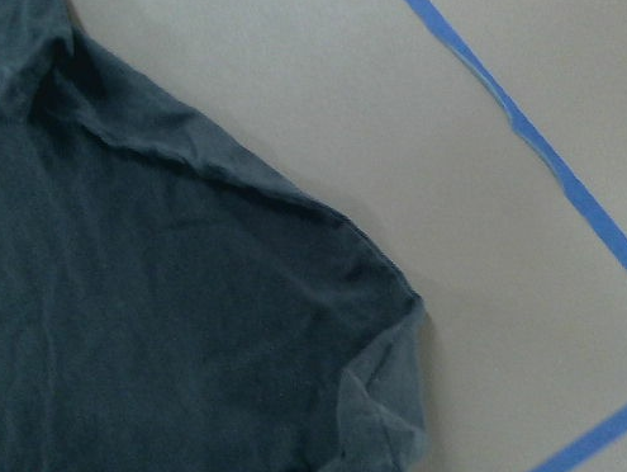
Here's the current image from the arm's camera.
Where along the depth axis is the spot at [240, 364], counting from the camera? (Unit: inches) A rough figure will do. The camera is 12 inches from the spot at [240, 364].
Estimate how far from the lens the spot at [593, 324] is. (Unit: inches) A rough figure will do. Depth: 11 inches.
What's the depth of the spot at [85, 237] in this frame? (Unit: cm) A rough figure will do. Roughly 33 centimetres.
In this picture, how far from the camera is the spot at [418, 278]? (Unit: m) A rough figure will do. Depth: 0.30 metres.
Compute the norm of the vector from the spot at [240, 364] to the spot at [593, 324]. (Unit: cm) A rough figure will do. Around 18 centimetres.
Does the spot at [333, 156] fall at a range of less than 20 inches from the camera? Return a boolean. true
